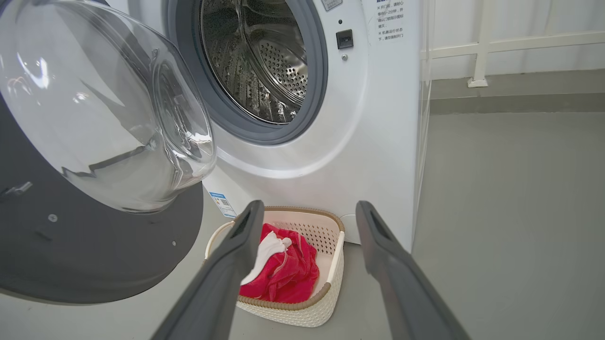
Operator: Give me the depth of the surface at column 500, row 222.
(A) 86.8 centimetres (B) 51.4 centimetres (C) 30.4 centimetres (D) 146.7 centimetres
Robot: B
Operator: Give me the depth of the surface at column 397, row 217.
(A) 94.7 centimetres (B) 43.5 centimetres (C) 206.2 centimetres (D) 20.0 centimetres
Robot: B
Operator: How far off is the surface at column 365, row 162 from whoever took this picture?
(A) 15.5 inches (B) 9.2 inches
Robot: A
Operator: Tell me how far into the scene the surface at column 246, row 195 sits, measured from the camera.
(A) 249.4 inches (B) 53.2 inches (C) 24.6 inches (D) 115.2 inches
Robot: C
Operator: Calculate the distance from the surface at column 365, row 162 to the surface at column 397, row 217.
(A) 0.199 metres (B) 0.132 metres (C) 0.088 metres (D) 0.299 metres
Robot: B
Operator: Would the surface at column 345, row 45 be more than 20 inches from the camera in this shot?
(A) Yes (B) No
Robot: B
